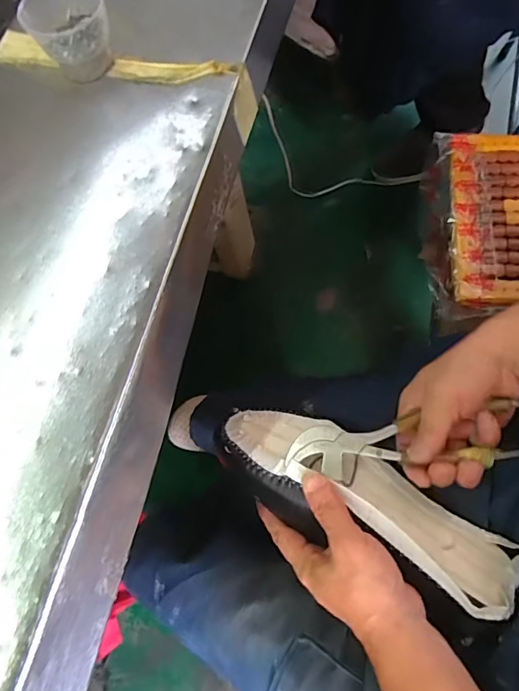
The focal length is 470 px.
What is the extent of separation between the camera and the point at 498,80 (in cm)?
114.4

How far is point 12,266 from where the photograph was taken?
34.7 cm

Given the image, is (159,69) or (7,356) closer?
(7,356)

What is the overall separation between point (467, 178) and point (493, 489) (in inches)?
15.41

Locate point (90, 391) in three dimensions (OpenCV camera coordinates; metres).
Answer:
(-0.113, 0.030, 0.316)

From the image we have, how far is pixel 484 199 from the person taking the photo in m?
0.58

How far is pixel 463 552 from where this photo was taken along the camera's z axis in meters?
0.38

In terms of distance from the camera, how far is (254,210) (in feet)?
3.61

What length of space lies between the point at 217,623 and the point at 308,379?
0.61 m

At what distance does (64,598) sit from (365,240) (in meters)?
0.93

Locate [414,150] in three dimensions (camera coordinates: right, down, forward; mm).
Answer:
(342, -433, 1023)

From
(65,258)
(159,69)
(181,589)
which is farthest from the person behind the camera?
(181,589)

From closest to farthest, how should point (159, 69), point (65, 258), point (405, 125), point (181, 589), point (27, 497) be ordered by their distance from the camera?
point (27, 497), point (65, 258), point (159, 69), point (181, 589), point (405, 125)

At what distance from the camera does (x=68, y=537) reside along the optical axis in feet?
0.94

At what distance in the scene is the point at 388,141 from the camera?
1020 millimetres

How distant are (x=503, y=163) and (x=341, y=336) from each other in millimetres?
499

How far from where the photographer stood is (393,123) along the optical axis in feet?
3.22

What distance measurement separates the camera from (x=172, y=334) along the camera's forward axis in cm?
33.2

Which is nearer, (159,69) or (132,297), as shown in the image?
(132,297)

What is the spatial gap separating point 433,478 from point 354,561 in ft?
0.31

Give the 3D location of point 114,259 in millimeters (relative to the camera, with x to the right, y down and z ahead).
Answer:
(-106, -63, 343)

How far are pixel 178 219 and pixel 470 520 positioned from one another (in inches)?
13.47

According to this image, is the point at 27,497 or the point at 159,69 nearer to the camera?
the point at 27,497
